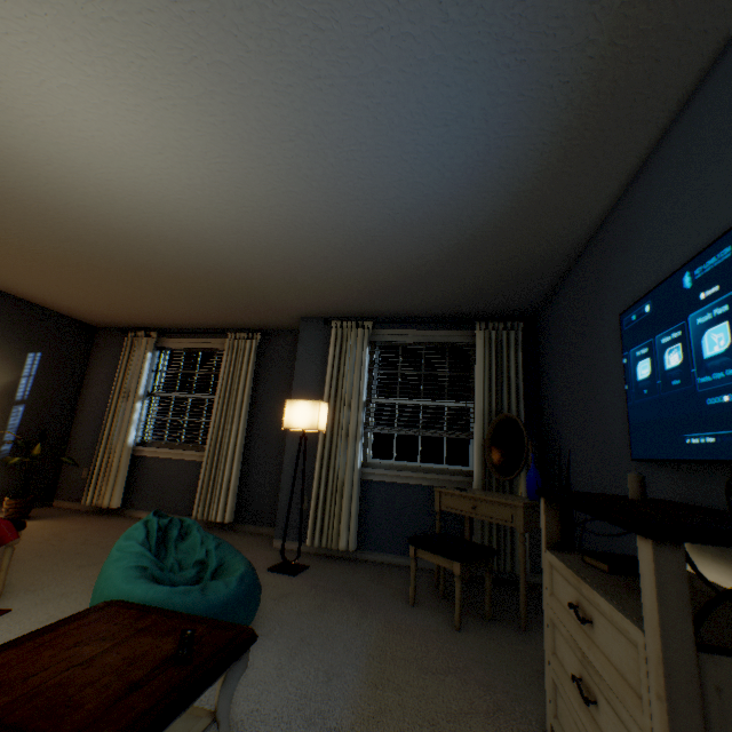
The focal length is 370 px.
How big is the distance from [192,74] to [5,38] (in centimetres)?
71

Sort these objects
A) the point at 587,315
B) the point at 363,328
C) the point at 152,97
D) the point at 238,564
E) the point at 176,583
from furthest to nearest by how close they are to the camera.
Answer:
the point at 363,328 > the point at 587,315 > the point at 238,564 > the point at 176,583 > the point at 152,97

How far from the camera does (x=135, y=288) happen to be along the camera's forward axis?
3.86m

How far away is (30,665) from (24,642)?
162mm

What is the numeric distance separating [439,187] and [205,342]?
400 cm

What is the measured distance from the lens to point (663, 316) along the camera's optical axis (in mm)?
1488

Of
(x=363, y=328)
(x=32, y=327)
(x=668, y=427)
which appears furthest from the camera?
(x=32, y=327)

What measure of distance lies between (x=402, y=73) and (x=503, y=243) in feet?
4.55

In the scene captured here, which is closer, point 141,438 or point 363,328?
point 363,328

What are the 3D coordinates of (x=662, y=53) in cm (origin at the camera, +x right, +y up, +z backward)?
(107, 113, -132)

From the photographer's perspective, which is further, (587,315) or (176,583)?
(587,315)

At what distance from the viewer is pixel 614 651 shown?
915mm

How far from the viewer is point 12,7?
4.38ft

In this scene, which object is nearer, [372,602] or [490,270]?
[372,602]

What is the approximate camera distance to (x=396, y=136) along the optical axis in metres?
1.75

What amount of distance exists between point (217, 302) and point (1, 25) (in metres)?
2.74

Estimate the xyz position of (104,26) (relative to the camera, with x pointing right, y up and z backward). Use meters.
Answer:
(-0.98, 1.27, -1.38)

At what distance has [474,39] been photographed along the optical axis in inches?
52.0

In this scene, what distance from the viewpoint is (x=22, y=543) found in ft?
10.6

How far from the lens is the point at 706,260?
126 cm

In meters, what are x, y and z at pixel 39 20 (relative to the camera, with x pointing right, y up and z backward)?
(-1.22, 1.29, -1.37)

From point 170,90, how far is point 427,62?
43.8 inches

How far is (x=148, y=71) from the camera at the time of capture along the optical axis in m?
1.53
